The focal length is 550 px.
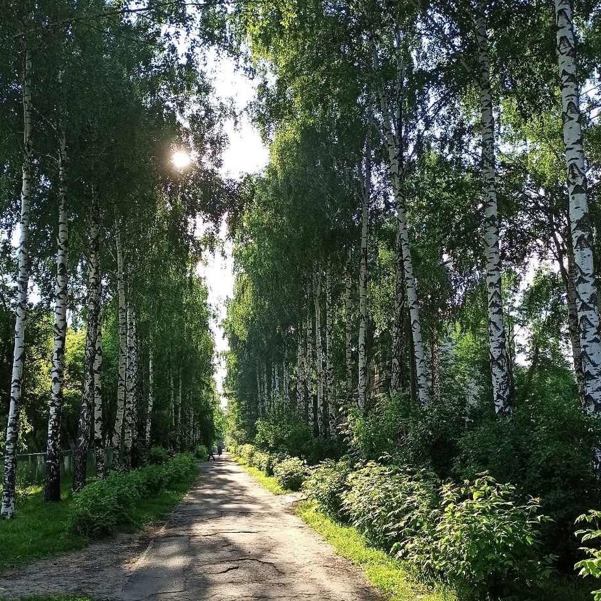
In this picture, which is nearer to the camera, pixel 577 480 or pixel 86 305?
pixel 577 480

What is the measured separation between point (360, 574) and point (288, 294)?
23.1 metres

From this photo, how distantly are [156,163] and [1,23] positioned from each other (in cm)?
669

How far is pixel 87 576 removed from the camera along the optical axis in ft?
26.3

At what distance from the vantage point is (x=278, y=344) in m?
39.5

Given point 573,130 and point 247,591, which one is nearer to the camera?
point 247,591

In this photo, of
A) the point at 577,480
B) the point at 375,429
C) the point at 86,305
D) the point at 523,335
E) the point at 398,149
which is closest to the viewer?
the point at 577,480

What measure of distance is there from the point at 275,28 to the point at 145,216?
7913 millimetres

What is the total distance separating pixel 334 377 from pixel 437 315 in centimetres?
1180

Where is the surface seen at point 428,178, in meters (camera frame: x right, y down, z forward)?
(3.73, -3.57, 16.23)

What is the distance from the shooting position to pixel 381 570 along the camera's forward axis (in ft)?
24.5

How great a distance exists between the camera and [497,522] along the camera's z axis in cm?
574

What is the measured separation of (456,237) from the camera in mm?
13792

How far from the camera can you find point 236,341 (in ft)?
159

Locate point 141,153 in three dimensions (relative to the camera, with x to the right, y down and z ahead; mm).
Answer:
(-4379, -4055, 15053)

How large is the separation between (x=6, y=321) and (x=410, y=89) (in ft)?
65.0

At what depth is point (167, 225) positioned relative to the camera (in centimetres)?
1899

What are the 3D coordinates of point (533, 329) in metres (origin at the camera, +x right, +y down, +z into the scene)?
(14.88, 1.82, 35.68)

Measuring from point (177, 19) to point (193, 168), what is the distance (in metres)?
7.58

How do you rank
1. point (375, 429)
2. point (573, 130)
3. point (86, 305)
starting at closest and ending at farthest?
point (573, 130) → point (375, 429) → point (86, 305)

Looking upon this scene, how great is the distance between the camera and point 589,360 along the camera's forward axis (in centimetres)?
772

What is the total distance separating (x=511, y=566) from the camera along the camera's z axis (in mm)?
5657

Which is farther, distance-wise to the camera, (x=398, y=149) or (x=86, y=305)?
(x=86, y=305)
